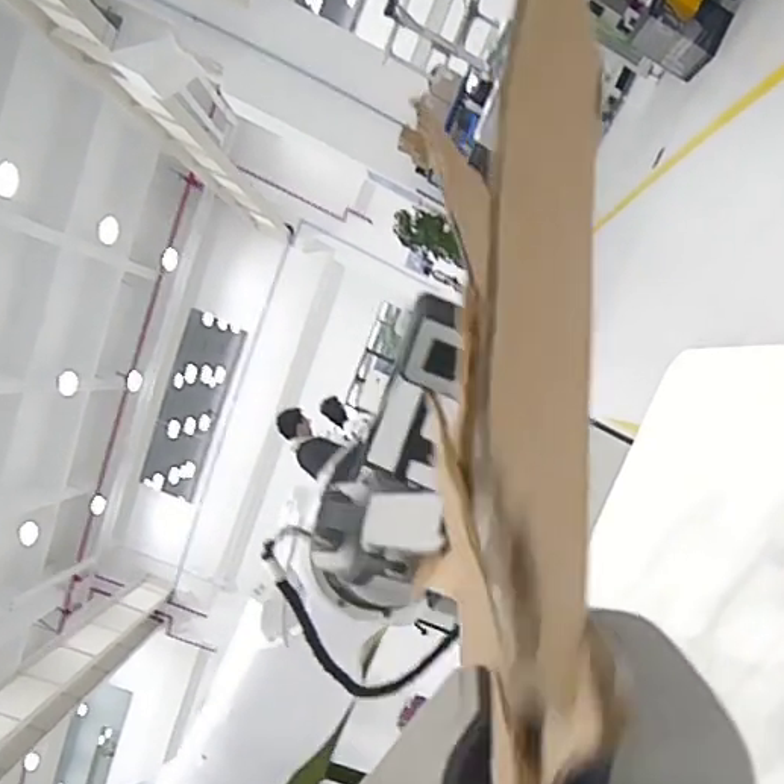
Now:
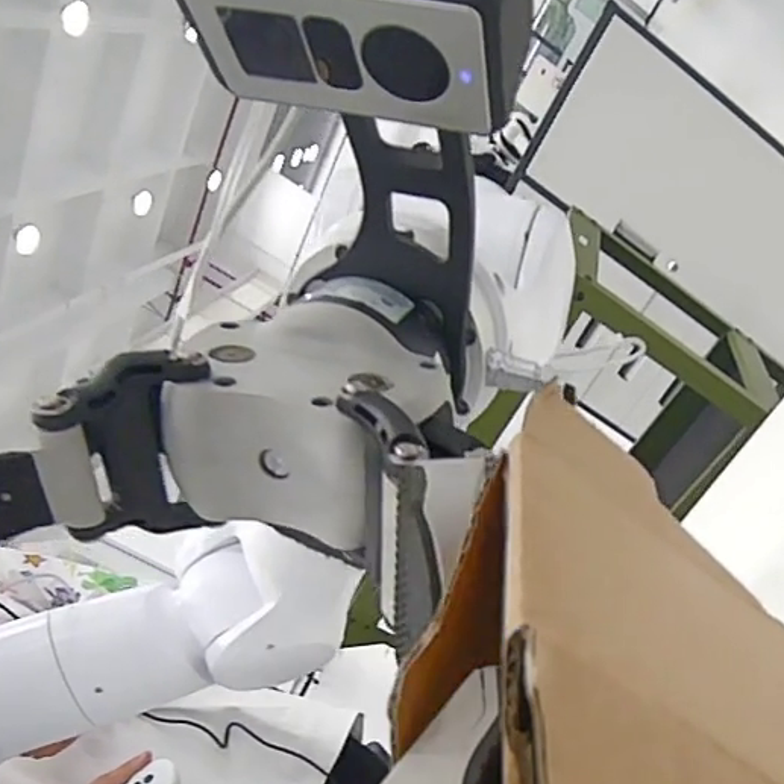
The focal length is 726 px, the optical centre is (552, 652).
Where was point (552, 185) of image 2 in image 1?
[392, 464]
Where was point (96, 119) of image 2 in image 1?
out of view
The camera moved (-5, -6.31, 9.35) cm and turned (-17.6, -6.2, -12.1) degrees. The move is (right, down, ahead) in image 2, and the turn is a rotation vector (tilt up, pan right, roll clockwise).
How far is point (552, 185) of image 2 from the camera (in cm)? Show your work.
Match in image 1: (392, 464)
Lens distortion: too large to triangulate
Estimated depth ≈ 142.2 cm
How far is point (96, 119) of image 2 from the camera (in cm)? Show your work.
Match in image 1: out of view, so can't triangulate
Estimated depth ≈ 494.7 cm
